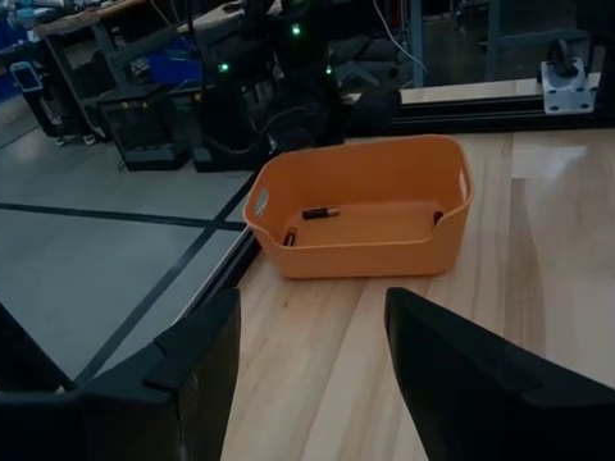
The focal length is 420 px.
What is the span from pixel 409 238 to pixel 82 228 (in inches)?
96.53

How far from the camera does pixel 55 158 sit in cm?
356.1

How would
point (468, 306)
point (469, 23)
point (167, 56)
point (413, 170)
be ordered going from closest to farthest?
point (468, 306) < point (413, 170) < point (167, 56) < point (469, 23)

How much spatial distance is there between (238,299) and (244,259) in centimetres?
35.2

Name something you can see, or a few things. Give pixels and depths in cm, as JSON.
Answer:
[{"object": "orange bin", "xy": [358, 211], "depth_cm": 47.4}]

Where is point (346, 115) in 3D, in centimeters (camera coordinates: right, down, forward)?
(4.3, -13.1, 47.9)

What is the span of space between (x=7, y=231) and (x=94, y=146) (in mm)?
1258

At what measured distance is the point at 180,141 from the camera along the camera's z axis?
282.3cm

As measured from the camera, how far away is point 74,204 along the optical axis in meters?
2.702

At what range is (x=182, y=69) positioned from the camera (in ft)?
10.460

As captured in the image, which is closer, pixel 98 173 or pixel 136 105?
pixel 136 105

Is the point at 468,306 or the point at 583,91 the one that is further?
the point at 583,91

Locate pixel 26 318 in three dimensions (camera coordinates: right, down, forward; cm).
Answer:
(-131.7, 41.1, 181.9)

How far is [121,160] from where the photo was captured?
3.168m

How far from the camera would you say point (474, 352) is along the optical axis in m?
0.072

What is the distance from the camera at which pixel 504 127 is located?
571mm

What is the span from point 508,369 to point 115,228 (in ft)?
8.267

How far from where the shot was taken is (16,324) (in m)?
1.070
